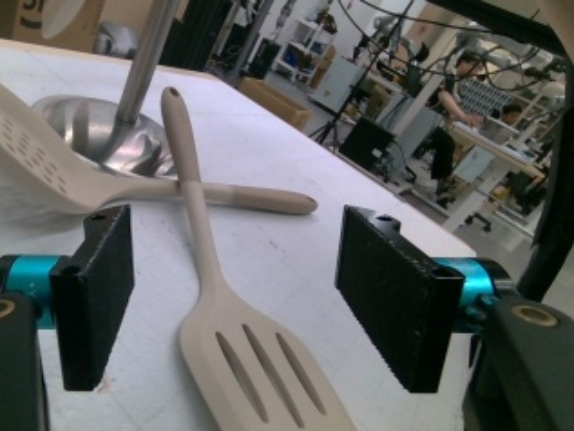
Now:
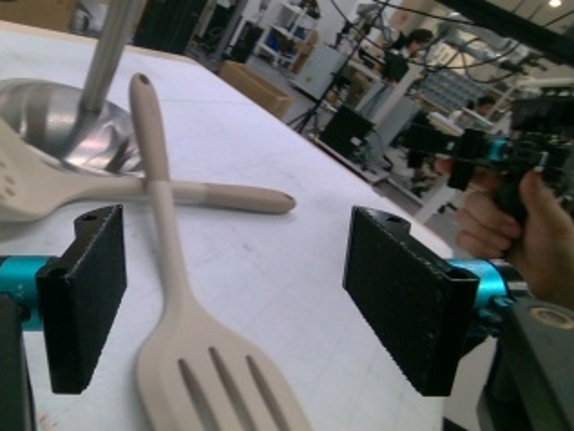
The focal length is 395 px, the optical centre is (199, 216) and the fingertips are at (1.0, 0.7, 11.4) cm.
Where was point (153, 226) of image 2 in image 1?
[187, 222]
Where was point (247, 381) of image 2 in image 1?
[278, 354]
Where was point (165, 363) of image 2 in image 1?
[204, 335]
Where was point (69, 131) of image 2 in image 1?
[108, 139]
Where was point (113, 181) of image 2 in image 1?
[149, 183]
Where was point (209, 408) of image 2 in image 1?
[245, 374]
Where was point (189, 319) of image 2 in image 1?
[222, 301]
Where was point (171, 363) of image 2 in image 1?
[209, 335]
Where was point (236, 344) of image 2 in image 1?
[266, 324]
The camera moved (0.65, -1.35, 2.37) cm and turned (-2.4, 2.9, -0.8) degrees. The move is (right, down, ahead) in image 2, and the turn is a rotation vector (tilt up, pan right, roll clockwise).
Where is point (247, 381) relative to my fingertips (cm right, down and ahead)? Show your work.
Same point in image 1: (278, 354)
Lens distortion: small
Without the rotation = (278, 354) rotated by (2.4, -2.9, 0.8) degrees = (255, 336)
Disparity in y = 336 - 381 = -45 px
Pixels from centre = 336 - 216 = 120 px
Depth = (focal length × move down - pixels from centre × move ahead) / disparity = (395 × (-1.35) - 120 × 2.37) / (-45) = (-533.25 - 284.4) / (-45) = -817.65 / (-45) = 18.2 cm
Right of the camera = (x - centre x) × depth / focal length = (247 - 199) × 18.2 / 395 = 2.2 cm
Down from the camera = (y - centre y) × depth / focal length = (381 - 216) × 18.2 / 395 = 7.6 cm
From the fingertips = (right, down, depth) - fingertips = (2.2, 7.6, 18.2) - (1.0, 0.7, 11.4) = (1.2, 6.9, 6.8) cm
Would closing now pinch that exact spot? no
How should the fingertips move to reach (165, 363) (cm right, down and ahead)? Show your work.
Same point in image 1: (204, 335)
Lens distortion: small
Without the rotation = (204, 335) rotated by (2.4, -2.9, 0.8) degrees = (183, 317)
Disparity in y = 317 - 363 = -46 px
Pixels from centre = 317 - 216 = 101 px
Depth = (focal length × move down - pixels from centre × move ahead) / disparity = (395 × (-1.35) - 101 × 2.37) / (-46) = (-533.25 - 239.37) / (-46) = -772.62 / (-46) = 16.8 cm
Right of the camera = (x - centre x) × depth / focal length = (165 - 199) × 16.8 / 395 = -1.4 cm
Down from the camera = (y - centre y) × depth / focal length = (363 - 216) × 16.8 / 395 = 6.3 cm
From the fingertips = (right, down, depth) - fingertips = (-1.4, 6.3, 16.8) - (1.0, 0.7, 11.4) = (-2.4, 5.6, 5.4) cm
Would closing now pinch that exact spot? no
